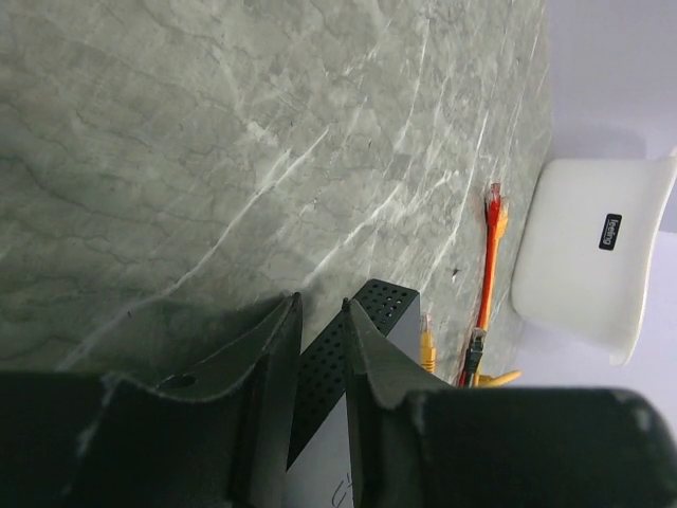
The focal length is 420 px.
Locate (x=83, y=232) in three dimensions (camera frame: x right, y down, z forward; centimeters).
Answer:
(-5.3, -0.5, 8.6)

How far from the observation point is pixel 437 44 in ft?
0.689

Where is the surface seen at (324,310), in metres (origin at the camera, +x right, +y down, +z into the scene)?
(-0.005, 0.022, 0.173)

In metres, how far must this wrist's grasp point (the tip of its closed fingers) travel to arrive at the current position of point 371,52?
0.100

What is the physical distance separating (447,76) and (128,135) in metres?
0.191

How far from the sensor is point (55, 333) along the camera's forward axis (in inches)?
3.37

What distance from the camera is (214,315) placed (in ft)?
0.399

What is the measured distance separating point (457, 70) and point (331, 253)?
14.7cm

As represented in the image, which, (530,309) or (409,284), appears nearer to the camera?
(409,284)

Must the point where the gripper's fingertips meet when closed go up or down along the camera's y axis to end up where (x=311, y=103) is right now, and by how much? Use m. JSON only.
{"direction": "up", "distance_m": 0.069}

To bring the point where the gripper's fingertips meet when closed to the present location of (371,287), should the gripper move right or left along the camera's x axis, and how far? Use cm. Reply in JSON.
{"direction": "right", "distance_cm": 2.2}

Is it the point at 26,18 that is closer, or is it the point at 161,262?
the point at 26,18

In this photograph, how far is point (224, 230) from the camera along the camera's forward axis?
0.388 feet

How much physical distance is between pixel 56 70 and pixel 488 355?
0.544 meters

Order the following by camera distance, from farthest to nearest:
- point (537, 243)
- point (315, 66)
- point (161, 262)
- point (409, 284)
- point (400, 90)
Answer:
point (537, 243)
point (409, 284)
point (400, 90)
point (315, 66)
point (161, 262)

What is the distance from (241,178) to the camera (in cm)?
12.0

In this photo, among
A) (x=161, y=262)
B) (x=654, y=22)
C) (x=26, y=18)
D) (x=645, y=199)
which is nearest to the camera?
(x=26, y=18)

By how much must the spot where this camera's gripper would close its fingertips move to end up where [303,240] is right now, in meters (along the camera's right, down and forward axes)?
(-0.006, -0.023, 0.001)

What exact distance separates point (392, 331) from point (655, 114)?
1.761ft

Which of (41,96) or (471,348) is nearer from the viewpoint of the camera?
(41,96)

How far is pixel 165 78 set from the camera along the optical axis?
9.4 cm

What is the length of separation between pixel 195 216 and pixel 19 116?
0.043 meters

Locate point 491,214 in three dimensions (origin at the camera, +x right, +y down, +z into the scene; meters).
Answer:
(0.137, -0.038, 0.366)

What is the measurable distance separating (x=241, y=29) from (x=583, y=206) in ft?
1.746

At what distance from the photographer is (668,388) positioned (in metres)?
0.730

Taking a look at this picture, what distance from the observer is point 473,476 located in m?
0.030

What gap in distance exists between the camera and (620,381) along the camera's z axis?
765mm
